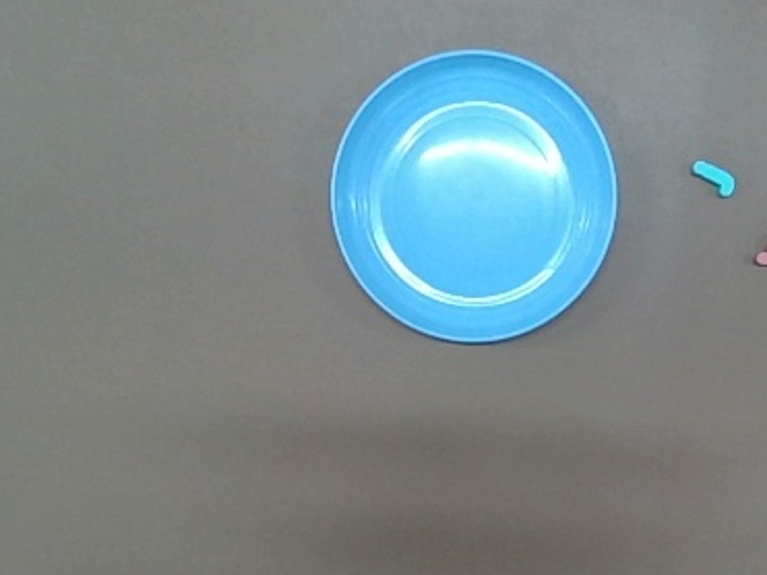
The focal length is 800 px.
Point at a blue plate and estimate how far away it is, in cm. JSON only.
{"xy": [474, 170], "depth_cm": 56.6}
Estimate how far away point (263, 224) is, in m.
0.580
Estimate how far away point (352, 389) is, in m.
0.601
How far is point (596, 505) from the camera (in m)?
0.614
